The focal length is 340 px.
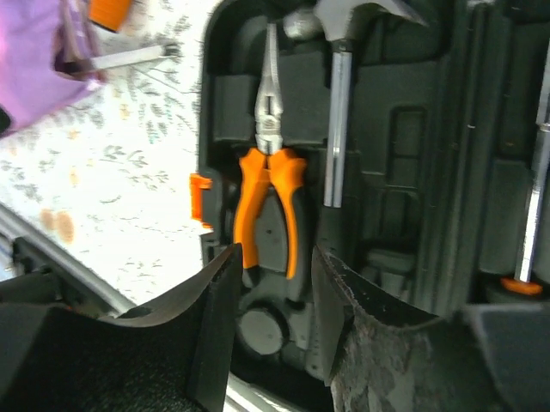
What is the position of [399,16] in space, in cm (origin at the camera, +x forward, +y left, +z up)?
(15.7, -5.7, 9.1)

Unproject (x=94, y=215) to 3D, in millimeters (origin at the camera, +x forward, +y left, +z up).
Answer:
(351, 193, -5)

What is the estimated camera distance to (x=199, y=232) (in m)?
0.28

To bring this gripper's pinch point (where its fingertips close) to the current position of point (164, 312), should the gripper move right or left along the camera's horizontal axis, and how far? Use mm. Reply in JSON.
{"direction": "left", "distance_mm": 24}

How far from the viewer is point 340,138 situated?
17.1cm

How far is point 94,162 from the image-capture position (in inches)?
13.18

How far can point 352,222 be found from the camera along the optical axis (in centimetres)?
19.2

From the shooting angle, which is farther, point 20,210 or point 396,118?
point 20,210

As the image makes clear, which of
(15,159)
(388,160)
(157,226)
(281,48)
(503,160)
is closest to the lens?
(503,160)

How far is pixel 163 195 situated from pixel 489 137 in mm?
241

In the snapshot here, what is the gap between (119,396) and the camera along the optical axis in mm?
45

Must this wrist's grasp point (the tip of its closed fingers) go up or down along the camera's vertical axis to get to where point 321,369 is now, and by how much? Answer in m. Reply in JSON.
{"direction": "down", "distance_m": 0.084}

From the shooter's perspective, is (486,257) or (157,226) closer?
(486,257)

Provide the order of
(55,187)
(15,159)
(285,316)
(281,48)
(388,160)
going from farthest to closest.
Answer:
1. (15,159)
2. (55,187)
3. (285,316)
4. (281,48)
5. (388,160)

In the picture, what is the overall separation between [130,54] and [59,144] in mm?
159

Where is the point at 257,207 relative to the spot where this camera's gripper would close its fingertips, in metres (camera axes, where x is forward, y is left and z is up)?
(0.066, 0.012, 0.020)

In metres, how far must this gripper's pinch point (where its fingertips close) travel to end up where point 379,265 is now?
0.07

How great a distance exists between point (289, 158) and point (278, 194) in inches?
0.99

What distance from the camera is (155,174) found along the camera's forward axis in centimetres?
29.1

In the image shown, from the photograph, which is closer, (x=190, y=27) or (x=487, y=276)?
(x=487, y=276)

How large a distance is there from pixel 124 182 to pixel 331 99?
0.744 feet

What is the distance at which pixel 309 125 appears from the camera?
0.18 metres

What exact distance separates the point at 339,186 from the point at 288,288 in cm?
7.4

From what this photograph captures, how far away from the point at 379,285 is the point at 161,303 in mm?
131

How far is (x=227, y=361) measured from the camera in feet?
0.36

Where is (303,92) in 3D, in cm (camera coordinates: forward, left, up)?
(18.1, -1.4, 6.3)

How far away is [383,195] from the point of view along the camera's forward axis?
7.39 inches
